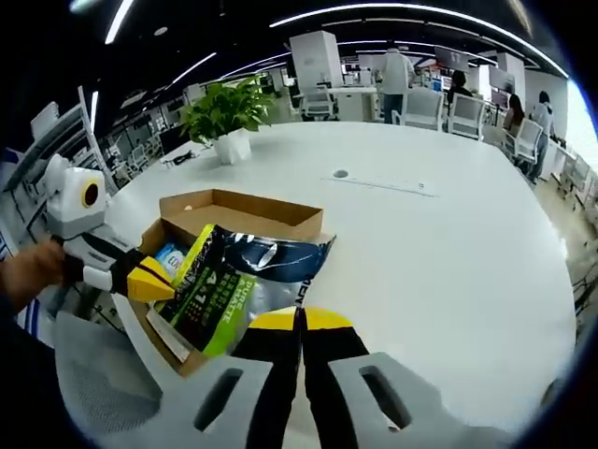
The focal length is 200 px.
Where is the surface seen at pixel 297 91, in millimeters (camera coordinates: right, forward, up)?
(-68, 4929, 3858)

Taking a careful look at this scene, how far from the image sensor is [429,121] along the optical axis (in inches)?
59.12

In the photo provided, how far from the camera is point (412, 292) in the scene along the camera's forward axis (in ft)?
0.764

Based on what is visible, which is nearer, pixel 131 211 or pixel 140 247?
pixel 140 247

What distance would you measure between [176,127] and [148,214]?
8.070 ft

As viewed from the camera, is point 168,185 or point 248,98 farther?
point 168,185

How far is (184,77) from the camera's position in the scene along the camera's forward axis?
4310mm

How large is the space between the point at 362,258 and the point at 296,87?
6.112 metres

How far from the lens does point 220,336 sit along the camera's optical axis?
124mm

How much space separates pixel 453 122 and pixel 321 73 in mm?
4142

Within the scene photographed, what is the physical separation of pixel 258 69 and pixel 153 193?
635.6 centimetres

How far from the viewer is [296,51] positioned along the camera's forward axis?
157.41 inches

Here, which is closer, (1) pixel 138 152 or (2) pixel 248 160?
(2) pixel 248 160

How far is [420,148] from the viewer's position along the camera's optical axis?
22.31 inches

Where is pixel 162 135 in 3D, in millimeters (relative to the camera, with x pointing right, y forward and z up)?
(-2077, 2228, 1302)

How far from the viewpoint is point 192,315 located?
0.138 meters

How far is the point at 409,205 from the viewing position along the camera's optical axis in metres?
0.365

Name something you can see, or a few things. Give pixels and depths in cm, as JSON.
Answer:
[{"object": "white round tabletop", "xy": [421, 243], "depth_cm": 29.0}, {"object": "potted plant", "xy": [224, 117], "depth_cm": 57.5}, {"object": "green label", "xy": [241, 286], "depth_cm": 14.9}, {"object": "open cardboard shoe box", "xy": [237, 210], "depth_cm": 42.5}]
